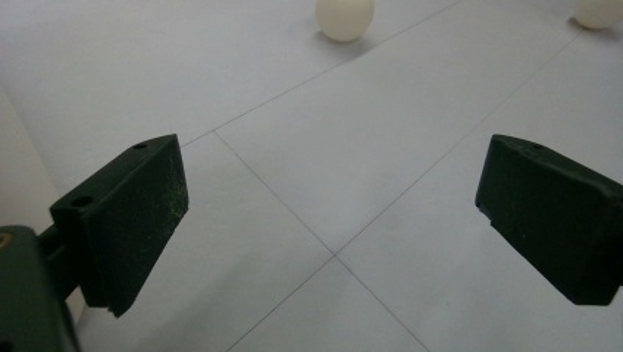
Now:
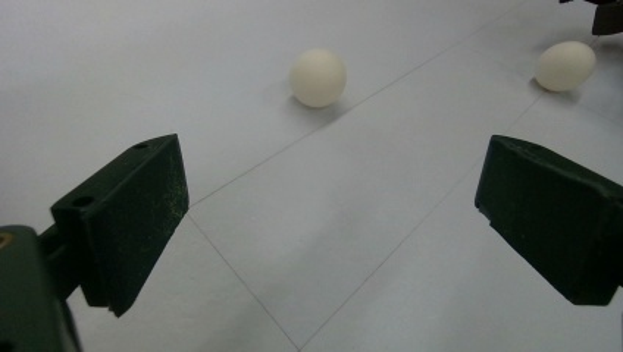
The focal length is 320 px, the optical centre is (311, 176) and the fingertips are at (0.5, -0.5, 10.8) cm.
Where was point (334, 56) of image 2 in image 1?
out of view
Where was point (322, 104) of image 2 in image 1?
[349, 38]
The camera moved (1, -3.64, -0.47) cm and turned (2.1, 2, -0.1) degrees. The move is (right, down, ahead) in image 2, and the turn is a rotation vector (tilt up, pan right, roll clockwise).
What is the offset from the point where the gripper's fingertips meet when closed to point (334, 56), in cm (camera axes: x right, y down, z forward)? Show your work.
Same point in image 1: out of view, so can't triangulate
Depth by eye ≈ 21.6 cm
Right of the camera = (x − centre x) × depth ÷ focal length = (334 − 311) × 21.6 ÷ 320 = 1.6 cm
Down from the camera = (y − centre y) × depth ÷ focal length = (56 − 176) × 21.6 ÷ 320 = -8.1 cm
From the fingertips = (right, down, depth) − fingertips = (1.6, -8.1, 21.6) − (0.5, -0.5, 10.8) = (1.1, -7.6, 10.8) cm
Between the fingers? no
